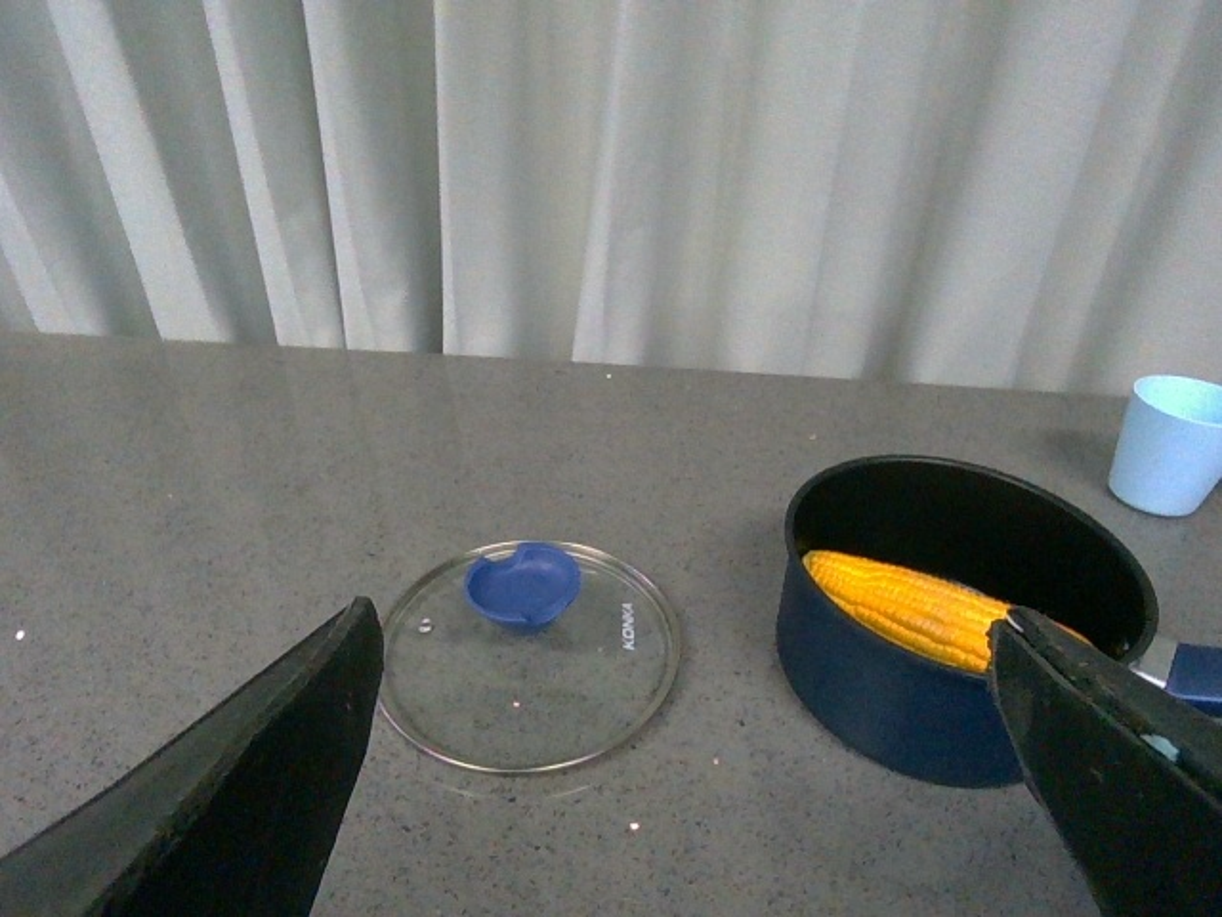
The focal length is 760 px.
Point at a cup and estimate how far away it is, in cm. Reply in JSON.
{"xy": [1169, 447], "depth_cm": 51.3}
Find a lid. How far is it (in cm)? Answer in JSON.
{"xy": [493, 696], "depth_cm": 39.1}
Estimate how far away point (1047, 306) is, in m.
0.676
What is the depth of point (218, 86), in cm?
64.8
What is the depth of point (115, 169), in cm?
68.7
